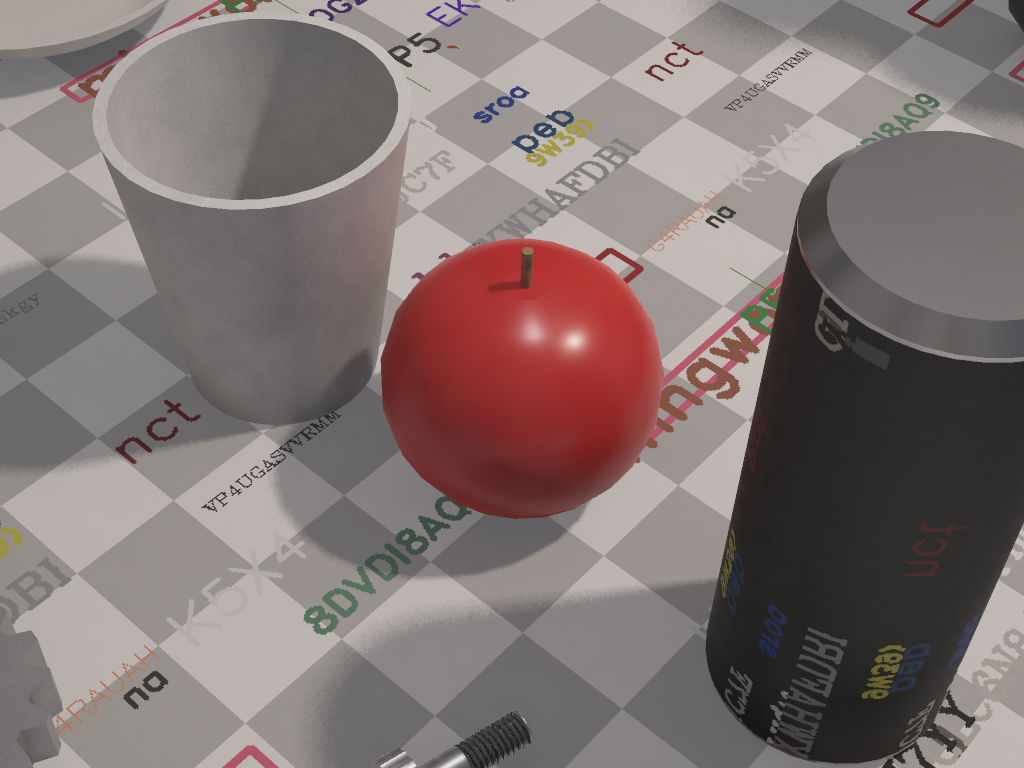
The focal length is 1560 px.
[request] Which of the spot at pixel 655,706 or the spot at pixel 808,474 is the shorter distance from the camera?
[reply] spot at pixel 808,474
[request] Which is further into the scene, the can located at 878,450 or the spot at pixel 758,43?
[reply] spot at pixel 758,43
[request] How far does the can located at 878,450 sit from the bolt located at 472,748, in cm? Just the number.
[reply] 11.3
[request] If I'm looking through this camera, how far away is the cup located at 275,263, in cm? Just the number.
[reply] 34.1
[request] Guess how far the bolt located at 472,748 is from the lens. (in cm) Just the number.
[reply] 32.0
